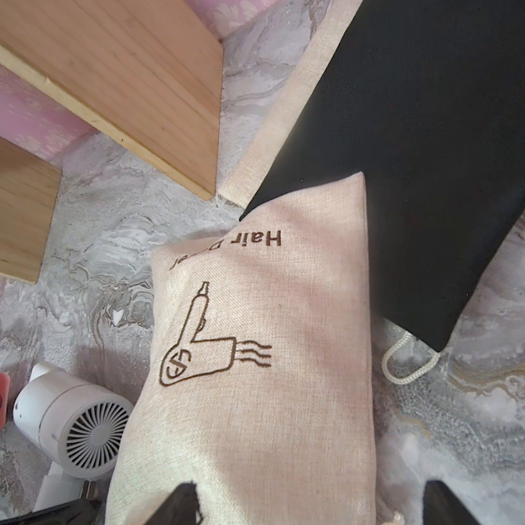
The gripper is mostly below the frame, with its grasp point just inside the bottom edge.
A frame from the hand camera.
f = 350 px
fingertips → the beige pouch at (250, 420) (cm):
8.1
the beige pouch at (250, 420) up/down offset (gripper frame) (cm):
3.7 down
